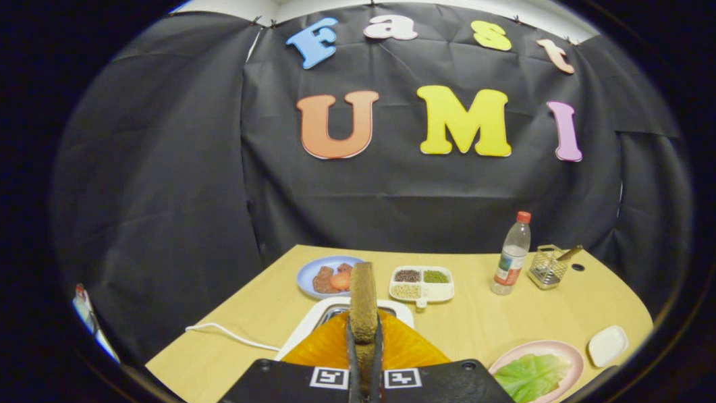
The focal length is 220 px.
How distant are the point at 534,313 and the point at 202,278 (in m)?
0.996

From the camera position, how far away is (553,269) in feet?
1.181

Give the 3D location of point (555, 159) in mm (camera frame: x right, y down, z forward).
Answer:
(814, -224, 605)

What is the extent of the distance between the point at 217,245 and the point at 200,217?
137 millimetres

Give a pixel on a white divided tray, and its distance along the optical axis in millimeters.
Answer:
(423, 284), 488 millimeters

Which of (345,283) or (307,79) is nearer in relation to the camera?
(345,283)

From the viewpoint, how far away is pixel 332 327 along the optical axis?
10.8 centimetres

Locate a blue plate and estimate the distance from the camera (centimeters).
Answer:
[310,271], 58.8 centimeters

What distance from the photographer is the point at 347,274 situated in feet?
1.822

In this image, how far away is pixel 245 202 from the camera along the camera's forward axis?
80.4cm

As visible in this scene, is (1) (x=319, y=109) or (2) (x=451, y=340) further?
(1) (x=319, y=109)

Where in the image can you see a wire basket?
[546, 266]

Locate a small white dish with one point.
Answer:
[608, 346]

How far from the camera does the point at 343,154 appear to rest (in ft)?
2.619

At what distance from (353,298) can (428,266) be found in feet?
1.692

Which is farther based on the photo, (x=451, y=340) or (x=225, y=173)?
(x=225, y=173)

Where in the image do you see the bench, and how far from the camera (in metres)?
(469, 323), 0.329 metres

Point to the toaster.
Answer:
(314, 323)

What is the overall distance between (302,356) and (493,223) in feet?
2.838

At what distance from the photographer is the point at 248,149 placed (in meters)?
0.779

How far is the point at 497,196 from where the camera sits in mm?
712

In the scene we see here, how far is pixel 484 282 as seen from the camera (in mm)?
473

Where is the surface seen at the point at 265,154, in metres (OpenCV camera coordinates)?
(-0.361, -0.214, 0.776)
